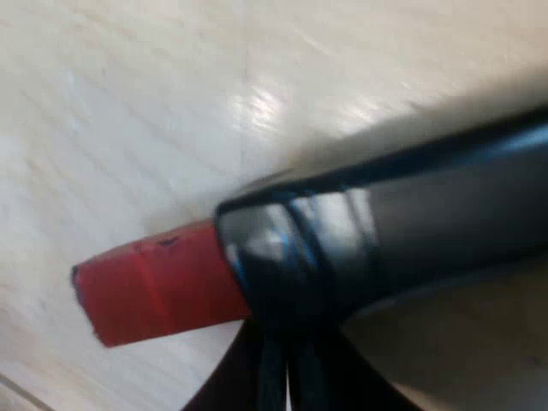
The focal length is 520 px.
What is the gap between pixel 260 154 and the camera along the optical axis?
0.11 m

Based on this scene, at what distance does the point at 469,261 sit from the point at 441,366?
38 mm

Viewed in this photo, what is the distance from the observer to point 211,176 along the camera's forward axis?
0.12 metres

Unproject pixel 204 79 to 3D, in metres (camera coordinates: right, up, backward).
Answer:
(-0.017, 0.030, -0.116)

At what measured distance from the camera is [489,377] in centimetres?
10.4

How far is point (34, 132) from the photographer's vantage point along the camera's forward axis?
15.2cm

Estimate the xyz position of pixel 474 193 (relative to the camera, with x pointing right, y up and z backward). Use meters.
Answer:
(0.028, 0.003, -0.076)

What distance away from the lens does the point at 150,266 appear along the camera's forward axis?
0.346ft

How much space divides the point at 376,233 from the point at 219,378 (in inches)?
1.27

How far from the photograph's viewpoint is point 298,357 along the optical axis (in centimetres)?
8.6

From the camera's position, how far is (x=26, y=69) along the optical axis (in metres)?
0.14

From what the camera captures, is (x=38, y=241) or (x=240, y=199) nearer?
(x=240, y=199)

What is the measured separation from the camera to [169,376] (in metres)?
0.16

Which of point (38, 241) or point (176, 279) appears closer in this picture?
point (176, 279)

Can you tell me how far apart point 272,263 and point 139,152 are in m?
0.06

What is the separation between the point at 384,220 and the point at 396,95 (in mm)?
27

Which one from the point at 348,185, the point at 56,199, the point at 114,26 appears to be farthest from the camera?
the point at 56,199

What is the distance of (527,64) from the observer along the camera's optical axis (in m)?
0.08

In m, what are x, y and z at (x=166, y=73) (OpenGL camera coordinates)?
(-0.026, 0.033, -0.120)

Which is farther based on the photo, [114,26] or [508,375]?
[114,26]

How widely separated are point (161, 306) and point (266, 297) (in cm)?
2.8

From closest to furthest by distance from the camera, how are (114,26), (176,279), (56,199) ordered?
(176,279)
(114,26)
(56,199)
